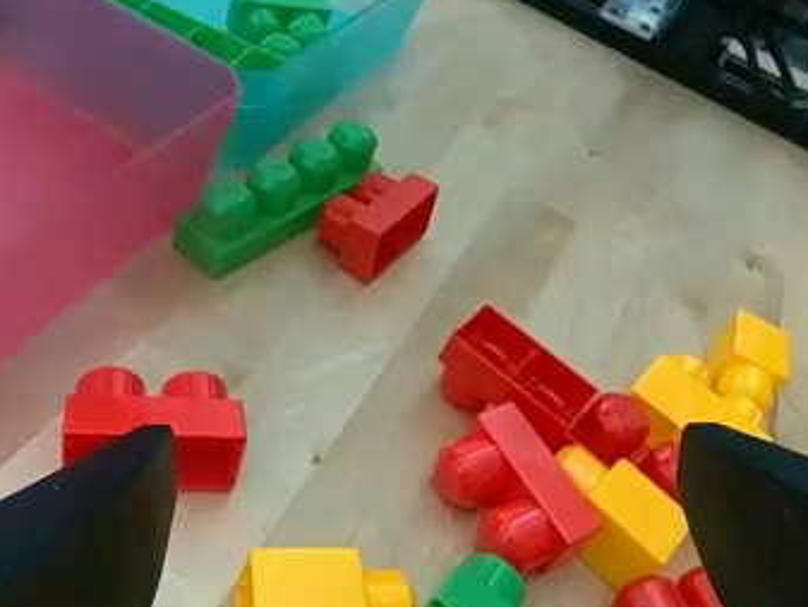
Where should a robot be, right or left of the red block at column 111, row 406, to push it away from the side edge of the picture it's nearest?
Left
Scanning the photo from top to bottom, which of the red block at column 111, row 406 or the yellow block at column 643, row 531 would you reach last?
The yellow block
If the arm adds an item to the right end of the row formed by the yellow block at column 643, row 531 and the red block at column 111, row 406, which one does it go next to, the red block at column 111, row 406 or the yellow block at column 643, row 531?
The yellow block
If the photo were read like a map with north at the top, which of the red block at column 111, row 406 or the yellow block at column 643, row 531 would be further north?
The red block
